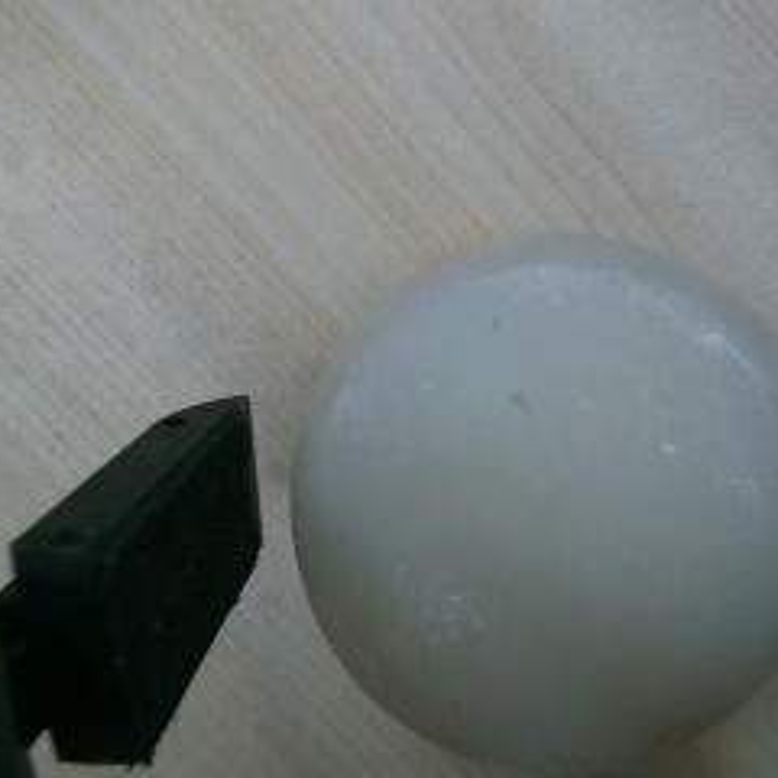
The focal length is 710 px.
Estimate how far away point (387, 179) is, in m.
0.112
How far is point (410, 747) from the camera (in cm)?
12.0
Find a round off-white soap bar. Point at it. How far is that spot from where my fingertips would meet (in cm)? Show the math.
Where the fingertips would meet: pixel (534, 429), depth: about 11.2 cm
Round off-white soap bar: pixel (562, 461), depth: about 7.5 cm
Forward = object depth - fingertip depth = 7.5 - 11.2 = -3.7 cm
Right of the fingertips: about 0.0 cm
Down from the fingertips: about 0.1 cm
Distance = sqrt(forward^2 + right^2 + down^2) = sqrt((-3.7)^2 + 0.0^2 + 0.1^2) = 3.7 cm
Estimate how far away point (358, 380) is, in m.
0.079
